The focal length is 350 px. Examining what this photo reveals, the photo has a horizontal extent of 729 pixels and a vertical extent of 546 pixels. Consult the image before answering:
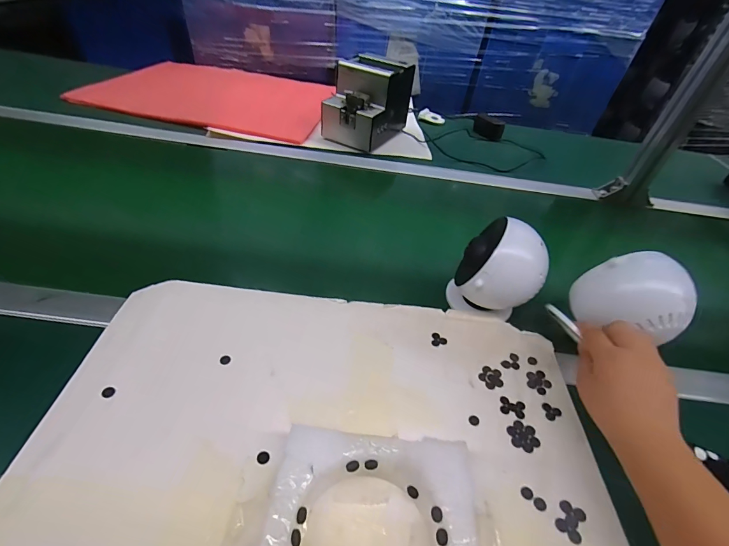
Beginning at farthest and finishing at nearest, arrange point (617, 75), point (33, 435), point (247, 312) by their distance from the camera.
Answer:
point (617, 75) > point (247, 312) > point (33, 435)

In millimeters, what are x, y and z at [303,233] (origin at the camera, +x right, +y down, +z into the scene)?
(-248, -161, 1427)

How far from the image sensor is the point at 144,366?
1.133ft

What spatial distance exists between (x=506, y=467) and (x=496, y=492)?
0.083ft

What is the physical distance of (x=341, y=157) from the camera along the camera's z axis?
804 mm

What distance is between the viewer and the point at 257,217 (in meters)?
1.399

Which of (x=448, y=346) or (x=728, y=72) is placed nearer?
(x=448, y=346)

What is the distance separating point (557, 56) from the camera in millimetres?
977

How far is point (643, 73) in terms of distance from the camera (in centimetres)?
116.7

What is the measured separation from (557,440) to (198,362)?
36.2 cm

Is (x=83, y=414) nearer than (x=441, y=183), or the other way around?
(x=83, y=414)

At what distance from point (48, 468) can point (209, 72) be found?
1077 mm

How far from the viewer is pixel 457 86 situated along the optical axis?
104.6cm

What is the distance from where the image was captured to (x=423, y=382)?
14.63 inches

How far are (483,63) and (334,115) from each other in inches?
21.45

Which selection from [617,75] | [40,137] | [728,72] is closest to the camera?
[728,72]

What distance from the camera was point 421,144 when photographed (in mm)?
833

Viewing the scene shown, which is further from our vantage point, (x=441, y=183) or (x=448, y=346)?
(x=441, y=183)

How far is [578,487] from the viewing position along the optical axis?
313mm

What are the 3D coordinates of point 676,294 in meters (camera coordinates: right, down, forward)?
(0.302, 0.021, 0.343)

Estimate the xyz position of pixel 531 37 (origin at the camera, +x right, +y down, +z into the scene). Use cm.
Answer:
(44.9, -63.4, 94.9)

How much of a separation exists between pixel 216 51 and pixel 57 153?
0.747 meters

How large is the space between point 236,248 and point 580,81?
52.47 inches
